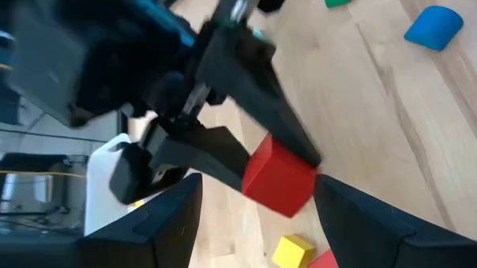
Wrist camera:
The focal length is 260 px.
Operator: A graduated filter darkens the photo progressively toward its bottom edge. Which of the blue block seen at (437, 25) or the red block seen at (279, 176) gets darkened more?
Robot: the red block
Operator: Suppose the red block seen at (279, 176) is rotated so it points at the blue block seen at (437, 25). Does it then point right or left in the camera's view?
Robot: right
Operator: If this shot were printed on clear film and looked at from the back, would the blue block seen at (437, 25) appear on the left or right of the red block seen at (279, 176)?
Robot: left
Operator: With a dark bar growing down from the image's top, would the blue block seen at (437, 25) stay uncovered longer than the red block seen at (279, 176)?
Robot: no
